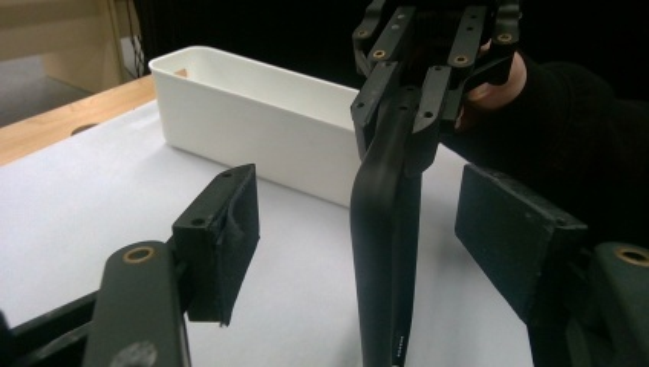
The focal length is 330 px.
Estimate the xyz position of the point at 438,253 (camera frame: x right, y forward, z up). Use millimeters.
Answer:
(113, 329, -69)

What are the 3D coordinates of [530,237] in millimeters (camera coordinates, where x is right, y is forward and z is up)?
(45, 72, -12)

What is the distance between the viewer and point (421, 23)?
0.173 meters

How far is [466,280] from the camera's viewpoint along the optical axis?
0.307 metres

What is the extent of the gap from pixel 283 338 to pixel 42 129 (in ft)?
1.315

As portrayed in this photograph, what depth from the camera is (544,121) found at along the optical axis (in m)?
0.228

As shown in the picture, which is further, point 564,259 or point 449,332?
point 449,332

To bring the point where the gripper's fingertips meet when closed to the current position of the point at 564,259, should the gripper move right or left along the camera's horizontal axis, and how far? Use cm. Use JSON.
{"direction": "right", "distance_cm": 4.0}

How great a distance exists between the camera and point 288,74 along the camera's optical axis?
0.382 meters

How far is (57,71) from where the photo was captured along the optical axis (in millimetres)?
1738

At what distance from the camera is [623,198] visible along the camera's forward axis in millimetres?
250

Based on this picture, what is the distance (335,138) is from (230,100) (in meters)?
0.108

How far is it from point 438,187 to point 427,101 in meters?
0.320

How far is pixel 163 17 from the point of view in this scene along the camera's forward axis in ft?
4.128

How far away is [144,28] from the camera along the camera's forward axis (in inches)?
51.98

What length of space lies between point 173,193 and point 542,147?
32.1 cm

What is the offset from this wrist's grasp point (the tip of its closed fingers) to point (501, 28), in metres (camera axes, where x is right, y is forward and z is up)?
(0.068, 0.033, 0.070)

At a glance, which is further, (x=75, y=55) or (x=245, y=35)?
(x=75, y=55)

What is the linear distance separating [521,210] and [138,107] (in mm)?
482

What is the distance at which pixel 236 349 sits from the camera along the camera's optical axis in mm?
223

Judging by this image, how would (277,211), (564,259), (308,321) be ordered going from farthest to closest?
1. (277,211)
2. (308,321)
3. (564,259)

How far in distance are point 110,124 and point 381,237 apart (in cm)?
42.9

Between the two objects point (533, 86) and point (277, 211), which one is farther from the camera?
point (277, 211)

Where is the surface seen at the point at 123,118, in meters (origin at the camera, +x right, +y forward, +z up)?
(-0.254, 0.417, 0.083)

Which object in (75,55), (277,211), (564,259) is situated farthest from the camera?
(75,55)

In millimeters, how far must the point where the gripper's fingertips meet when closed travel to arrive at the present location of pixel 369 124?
29

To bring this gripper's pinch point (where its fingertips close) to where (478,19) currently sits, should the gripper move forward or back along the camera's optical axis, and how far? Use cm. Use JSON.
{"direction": "forward", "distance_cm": 4.0}
